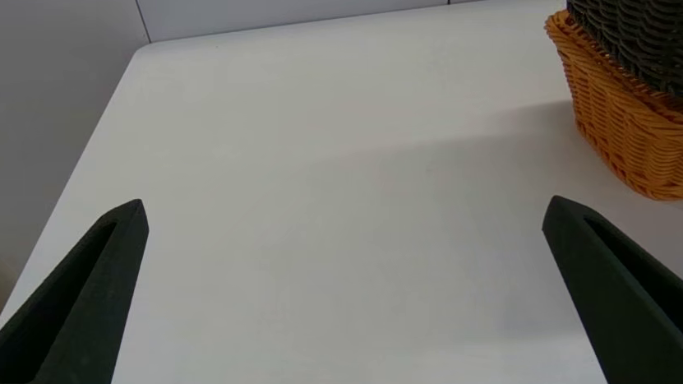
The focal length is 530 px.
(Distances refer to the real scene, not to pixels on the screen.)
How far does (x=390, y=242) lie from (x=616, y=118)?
0.596ft

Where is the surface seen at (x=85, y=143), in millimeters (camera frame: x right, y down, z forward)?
(-390, -73, 792)

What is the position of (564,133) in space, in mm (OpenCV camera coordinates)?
(197, -51, 486)

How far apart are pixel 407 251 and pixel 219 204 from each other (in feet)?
0.534

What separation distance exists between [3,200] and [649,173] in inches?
35.66

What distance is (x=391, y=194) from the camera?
438 millimetres

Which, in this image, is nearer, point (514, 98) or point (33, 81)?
point (514, 98)

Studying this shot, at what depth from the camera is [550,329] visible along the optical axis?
331mm

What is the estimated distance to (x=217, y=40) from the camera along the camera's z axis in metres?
0.683

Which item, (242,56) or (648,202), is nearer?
(648,202)

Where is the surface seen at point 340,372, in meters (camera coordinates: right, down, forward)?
(-0.001, 0.110, 0.315)

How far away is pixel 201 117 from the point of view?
54.7 cm

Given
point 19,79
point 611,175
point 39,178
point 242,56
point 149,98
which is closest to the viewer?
point 611,175

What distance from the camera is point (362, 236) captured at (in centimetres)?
40.3

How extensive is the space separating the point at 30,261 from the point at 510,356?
360 millimetres

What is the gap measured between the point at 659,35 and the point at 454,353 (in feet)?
0.750

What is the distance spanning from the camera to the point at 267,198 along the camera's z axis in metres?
0.444

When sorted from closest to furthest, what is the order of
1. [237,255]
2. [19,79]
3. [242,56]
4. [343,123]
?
[237,255] < [343,123] < [242,56] < [19,79]

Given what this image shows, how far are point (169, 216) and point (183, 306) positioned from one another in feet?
0.324

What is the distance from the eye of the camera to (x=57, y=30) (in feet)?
2.234

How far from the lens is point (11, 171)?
0.814 m

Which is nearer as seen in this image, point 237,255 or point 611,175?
point 237,255

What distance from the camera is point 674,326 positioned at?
8.1cm
